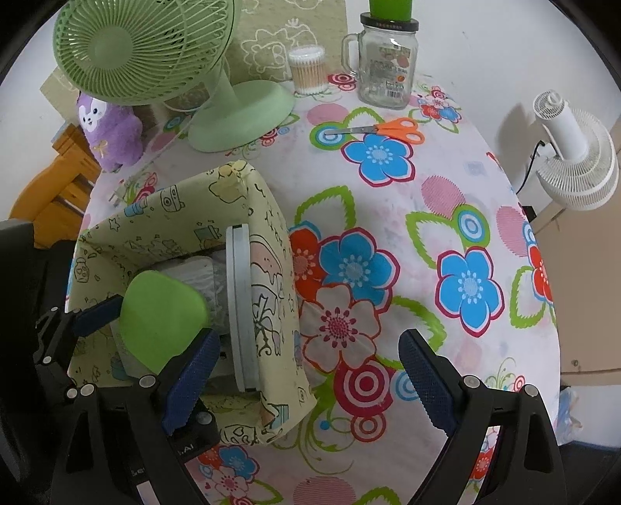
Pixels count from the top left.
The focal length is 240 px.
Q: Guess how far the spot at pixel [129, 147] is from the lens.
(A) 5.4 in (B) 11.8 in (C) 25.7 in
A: B
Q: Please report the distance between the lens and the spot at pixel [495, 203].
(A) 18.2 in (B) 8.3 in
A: B
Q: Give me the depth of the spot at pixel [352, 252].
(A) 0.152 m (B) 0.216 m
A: B
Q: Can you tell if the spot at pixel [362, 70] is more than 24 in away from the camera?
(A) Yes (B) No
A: B
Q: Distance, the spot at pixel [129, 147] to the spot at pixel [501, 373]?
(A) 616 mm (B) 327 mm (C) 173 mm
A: A
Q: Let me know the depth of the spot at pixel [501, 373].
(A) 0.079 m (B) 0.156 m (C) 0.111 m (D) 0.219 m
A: B
